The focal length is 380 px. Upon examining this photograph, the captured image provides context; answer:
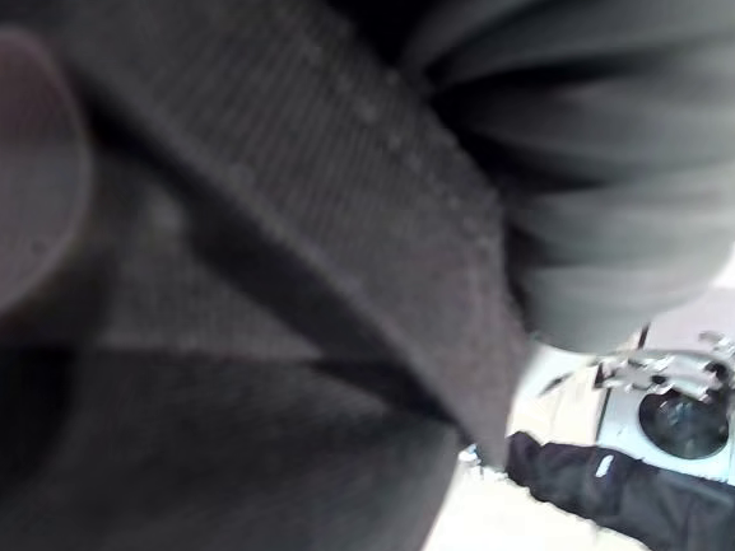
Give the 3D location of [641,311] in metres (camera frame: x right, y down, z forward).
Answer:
(0.057, 0.007, 0.076)

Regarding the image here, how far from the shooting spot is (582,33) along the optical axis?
0.157ft

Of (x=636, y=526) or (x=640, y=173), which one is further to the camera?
(x=636, y=526)

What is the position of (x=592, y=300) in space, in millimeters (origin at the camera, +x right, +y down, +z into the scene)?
(45, 5, 74)

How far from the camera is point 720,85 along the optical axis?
0.052 meters

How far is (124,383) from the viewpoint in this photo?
5.1 centimetres

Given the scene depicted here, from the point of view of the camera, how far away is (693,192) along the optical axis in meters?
0.062

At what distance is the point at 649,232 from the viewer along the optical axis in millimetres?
62

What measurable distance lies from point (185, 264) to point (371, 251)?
0.024 meters

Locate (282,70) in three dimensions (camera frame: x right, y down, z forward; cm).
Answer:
(-1.2, -2.9, 5.5)

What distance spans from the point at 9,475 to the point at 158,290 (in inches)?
0.99

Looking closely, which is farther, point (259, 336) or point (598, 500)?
point (598, 500)

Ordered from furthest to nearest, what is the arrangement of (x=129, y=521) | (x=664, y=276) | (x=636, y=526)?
(x=636, y=526)
(x=664, y=276)
(x=129, y=521)

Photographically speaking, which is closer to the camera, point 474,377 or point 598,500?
point 474,377

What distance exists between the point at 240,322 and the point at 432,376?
2.8cm

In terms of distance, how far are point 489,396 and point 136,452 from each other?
0.169 feet

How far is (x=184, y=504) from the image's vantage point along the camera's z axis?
0.153ft

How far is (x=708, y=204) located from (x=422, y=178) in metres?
0.049

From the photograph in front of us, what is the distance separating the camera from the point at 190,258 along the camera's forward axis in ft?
0.167

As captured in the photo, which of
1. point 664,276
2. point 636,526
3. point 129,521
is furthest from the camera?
point 636,526

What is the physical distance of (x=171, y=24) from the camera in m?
0.051

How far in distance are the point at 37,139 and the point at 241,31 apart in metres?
0.029

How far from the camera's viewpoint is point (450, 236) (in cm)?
6.2
